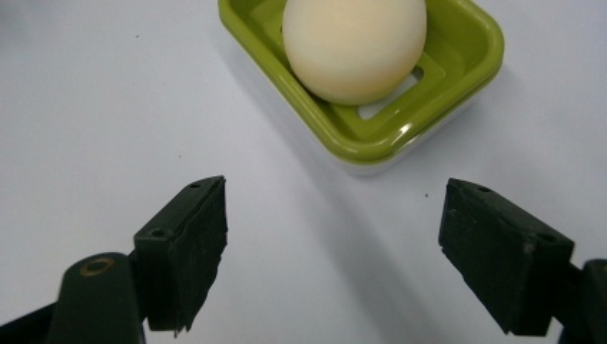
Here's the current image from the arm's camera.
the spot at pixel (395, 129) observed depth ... 13 cm.
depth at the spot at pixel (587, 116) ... 15 cm.
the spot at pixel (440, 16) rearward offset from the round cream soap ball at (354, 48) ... 2 cm.
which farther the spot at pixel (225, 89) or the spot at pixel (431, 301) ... The spot at pixel (225, 89).
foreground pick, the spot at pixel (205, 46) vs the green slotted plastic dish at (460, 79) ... The green slotted plastic dish at (460, 79).
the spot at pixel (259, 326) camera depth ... 15 cm.
